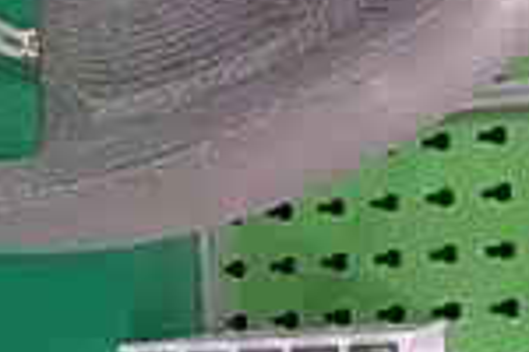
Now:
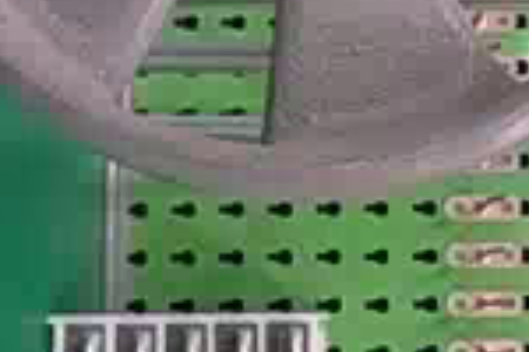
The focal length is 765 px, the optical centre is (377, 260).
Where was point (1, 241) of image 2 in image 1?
[44, 271]
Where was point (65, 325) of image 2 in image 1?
out of view
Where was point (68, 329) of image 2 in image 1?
out of view
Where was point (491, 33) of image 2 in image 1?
out of view
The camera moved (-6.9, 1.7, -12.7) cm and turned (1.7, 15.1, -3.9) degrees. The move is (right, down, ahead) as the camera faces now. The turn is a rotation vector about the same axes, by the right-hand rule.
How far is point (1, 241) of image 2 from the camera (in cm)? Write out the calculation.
Same point in image 1: (44, 271)
Lens distortion: small
Without the rotation = (44, 271) rotated by (-1.7, -15.1, 3.9) degrees = (-235, 263)
Shift in x = -235 - 1 = -236 px
Pixels from centre = -235 - 377 = -612 px
Depth = (focal length * move right - pixels from centre * move ahead) / shift = (765 * (-6.9) - (-612) * (-12.7)) / (-236) = (-5278.5 - 7772.4) / (-236) = -13050.9 / (-236) = 55.3 cm
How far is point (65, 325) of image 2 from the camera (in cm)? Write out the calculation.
Same point in image 1: out of view, so can't triangulate
Estimated depth ≈ 63.0 cm
